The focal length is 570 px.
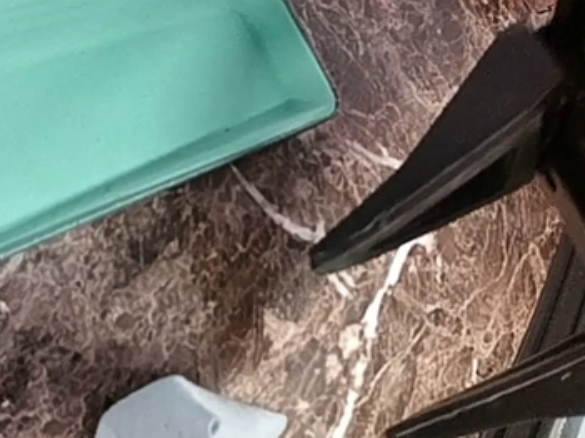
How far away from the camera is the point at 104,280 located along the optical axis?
169 millimetres

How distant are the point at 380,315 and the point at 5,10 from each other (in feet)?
0.594

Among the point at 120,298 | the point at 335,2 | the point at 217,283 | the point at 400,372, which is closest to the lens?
the point at 120,298

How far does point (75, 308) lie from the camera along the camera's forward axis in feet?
0.532

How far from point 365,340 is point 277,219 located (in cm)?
6.2

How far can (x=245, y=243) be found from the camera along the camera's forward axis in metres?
0.202

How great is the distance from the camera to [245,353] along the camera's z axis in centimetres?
19.4

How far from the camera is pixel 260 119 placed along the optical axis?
0.212m

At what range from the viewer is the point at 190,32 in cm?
20.3

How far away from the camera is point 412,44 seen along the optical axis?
0.287m

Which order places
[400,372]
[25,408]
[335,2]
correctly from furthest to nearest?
[335,2], [400,372], [25,408]

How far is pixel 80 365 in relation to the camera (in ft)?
0.524

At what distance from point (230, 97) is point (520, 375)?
0.142 m

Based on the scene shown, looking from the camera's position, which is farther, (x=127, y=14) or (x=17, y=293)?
(x=127, y=14)

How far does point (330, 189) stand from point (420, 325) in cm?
7.4

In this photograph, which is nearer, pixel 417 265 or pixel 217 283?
pixel 217 283

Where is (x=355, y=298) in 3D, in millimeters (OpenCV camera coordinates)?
(26, 32, 228)

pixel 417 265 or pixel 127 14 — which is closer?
pixel 127 14

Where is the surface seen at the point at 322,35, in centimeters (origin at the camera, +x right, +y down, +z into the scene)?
(1.4, -8.2, 24.8)

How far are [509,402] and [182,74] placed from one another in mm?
151

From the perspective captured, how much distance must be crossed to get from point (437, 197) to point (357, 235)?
2.2cm

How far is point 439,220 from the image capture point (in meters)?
0.164

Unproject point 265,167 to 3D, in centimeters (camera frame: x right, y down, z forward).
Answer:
(-1.0, -1.9, 21.4)
